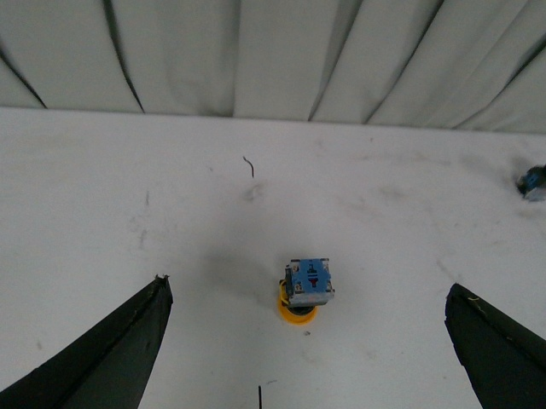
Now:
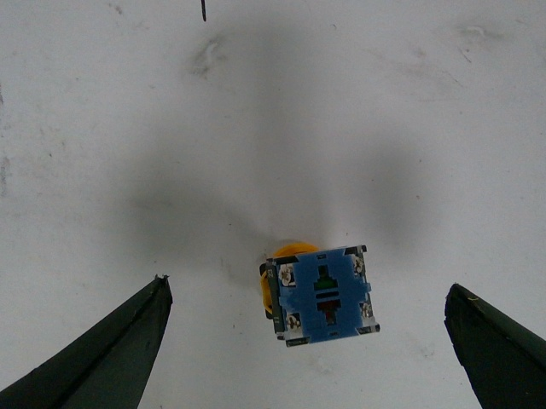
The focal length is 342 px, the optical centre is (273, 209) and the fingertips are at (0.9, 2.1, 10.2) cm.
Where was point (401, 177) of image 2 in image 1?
[353, 258]
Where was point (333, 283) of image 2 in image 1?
[315, 271]
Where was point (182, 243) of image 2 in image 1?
[233, 281]
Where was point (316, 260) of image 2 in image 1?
[308, 261]
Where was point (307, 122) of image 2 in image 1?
[303, 226]
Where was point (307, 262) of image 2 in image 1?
[304, 262]
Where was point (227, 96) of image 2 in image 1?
[262, 211]
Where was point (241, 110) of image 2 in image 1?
[269, 218]
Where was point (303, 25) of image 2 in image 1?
[302, 182]
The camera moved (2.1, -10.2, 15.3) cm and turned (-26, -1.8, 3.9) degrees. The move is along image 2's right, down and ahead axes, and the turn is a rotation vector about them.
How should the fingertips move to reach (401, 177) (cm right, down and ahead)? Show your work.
In image 1: (353, 258)
Lens distortion: small
Corrected for the turn = (353, 258) rotated by (26, 1.8, -3.9) degrees = (366, 92)
Disparity in y = 92 - 177 = -85 px
Pixels from centre = 92 - 209 = -117 px
Depth = (focal length * move down - pixels from centre * move ahead) / disparity = (342 * (-10.2) - (-117) * 15.3) / (-85) = (-3488.4 - (-1790.1)) / (-85) = -1698.3 / (-85) = 20.0 cm
Right of the camera = (x - centre x) * depth / focal length = (401 - 273) * 20.0 / 342 = 7.5 cm
Down from the camera = (y - centre y) * depth / focal length = (177 - 209) * 20.0 / 342 = -1.9 cm
Offset = (right, down, depth) - fingertips = (7.5, -1.9, 20.0) - (0.9, 2.1, 10.2) = (6.6, -4.0, 9.8) cm
Between the fingers? no
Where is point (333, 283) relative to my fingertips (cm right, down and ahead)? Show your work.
In image 1: (315, 271)
Lens distortion: small
Corrected for the turn = (315, 271) rotated by (26, 1.8, -3.9) degrees = (326, 109)
Disparity in y = 109 - 283 = -174 px
Pixels from centre = 109 - 209 = -100 px
Depth = (focal length * move down - pixels from centre * move ahead) / disparity = (342 * (-10.2) - (-100) * 15.3) / (-174) = (-3488.4 - (-1530)) / (-174) = -1958.4 / (-174) = 11.3 cm
Right of the camera = (x - centre x) * depth / focal length = (333 - 273) * 11.3 / 342 = 2.0 cm
Down from the camera = (y - centre y) * depth / focal length = (283 - 209) * 11.3 / 342 = 2.4 cm
Offset = (right, down, depth) - fingertips = (2.0, 2.4, 11.3) - (0.9, 2.1, 10.2) = (1.1, 0.3, 1.1) cm
Between the fingers? maybe
